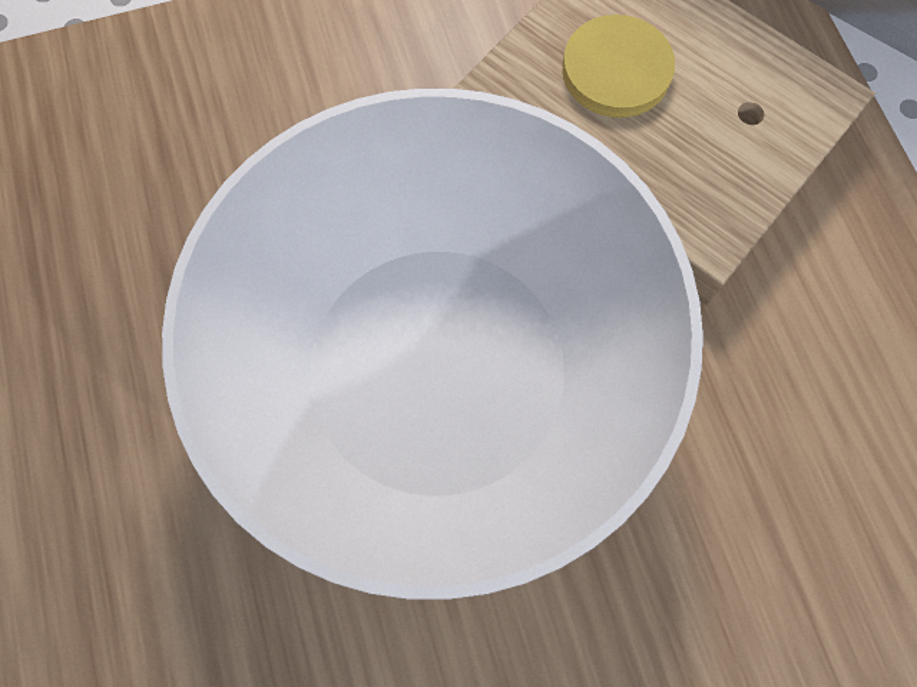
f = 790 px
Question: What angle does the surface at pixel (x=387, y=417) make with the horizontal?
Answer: 0 deg

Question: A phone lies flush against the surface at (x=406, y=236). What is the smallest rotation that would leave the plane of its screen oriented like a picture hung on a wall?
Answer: 46 deg

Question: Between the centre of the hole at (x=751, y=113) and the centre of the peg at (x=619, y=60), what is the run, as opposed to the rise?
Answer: 5.1 cm

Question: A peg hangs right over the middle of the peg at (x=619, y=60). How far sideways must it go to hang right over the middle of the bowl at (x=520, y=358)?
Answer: 12.9 cm

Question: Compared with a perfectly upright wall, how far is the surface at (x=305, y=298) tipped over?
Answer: 44 deg

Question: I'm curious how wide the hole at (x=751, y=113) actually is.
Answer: 1.0 cm

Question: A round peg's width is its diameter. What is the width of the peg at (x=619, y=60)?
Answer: 4.0 cm

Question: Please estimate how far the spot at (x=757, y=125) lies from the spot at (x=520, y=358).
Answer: 12.1 cm

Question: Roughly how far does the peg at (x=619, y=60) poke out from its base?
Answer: 0.6 cm

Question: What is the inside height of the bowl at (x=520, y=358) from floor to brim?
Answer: 5.2 cm

